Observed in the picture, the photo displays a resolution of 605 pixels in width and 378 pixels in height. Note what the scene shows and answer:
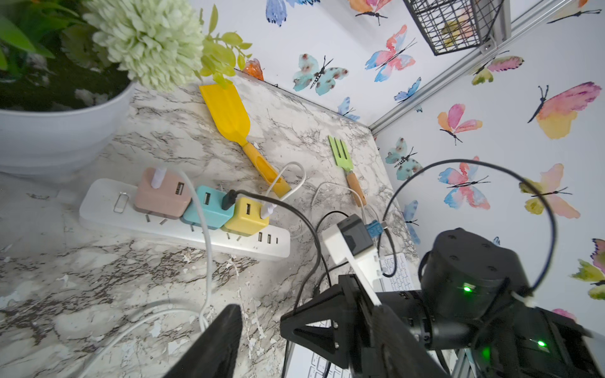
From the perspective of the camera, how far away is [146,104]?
277 mm

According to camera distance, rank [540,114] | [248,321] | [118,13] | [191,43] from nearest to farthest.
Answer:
[118,13], [191,43], [248,321], [540,114]

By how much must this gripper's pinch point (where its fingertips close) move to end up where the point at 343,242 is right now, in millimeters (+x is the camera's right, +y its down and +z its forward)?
(37, -5, 110)

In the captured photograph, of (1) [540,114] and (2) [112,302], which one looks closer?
(2) [112,302]

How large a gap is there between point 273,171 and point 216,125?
10.9cm

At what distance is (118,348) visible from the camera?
184 millimetres

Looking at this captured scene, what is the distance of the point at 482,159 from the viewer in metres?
0.62

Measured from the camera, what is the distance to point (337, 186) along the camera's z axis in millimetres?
504

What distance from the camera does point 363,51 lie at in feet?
1.67

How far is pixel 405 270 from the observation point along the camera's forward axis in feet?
1.85

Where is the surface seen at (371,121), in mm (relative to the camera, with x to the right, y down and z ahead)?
(248, -251, 801)

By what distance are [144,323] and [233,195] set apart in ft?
0.46

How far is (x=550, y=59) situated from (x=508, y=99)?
103 millimetres

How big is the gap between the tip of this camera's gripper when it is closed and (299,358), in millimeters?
244

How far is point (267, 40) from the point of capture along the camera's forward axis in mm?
413

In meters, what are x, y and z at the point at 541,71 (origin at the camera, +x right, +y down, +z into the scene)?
(0.601, -0.289, 0.539)

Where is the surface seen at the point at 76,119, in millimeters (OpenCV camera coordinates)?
(-141, -42, 131)

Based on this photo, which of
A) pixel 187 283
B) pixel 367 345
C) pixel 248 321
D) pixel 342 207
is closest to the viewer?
pixel 367 345

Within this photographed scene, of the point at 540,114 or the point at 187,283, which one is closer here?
the point at 187,283

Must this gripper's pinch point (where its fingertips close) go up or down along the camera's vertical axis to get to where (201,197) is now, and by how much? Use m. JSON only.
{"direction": "up", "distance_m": 0.046}

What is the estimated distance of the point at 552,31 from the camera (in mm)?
527

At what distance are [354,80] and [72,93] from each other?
0.57 m

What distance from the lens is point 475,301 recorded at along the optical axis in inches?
6.50

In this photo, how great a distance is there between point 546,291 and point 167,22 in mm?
864

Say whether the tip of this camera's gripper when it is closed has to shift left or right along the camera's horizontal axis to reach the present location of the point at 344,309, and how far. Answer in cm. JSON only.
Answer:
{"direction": "right", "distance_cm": 3.7}

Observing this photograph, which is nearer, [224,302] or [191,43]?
[191,43]

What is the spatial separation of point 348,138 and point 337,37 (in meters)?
0.25
